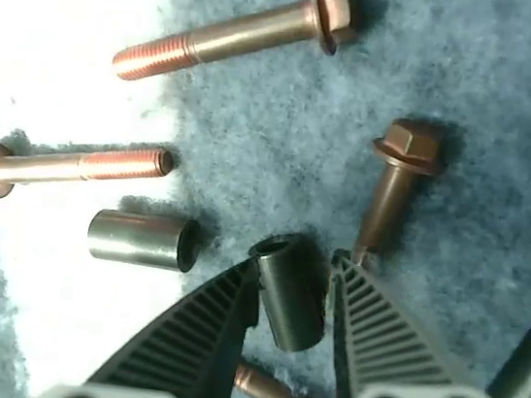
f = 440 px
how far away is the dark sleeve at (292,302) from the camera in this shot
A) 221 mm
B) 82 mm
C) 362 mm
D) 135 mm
D)
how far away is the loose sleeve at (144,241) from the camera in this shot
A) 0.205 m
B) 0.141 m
B)
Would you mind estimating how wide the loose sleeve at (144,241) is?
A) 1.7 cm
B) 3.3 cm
A)
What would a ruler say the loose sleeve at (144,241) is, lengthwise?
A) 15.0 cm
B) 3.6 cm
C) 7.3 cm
B)
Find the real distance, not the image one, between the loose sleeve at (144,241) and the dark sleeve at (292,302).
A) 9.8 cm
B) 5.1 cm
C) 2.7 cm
B)
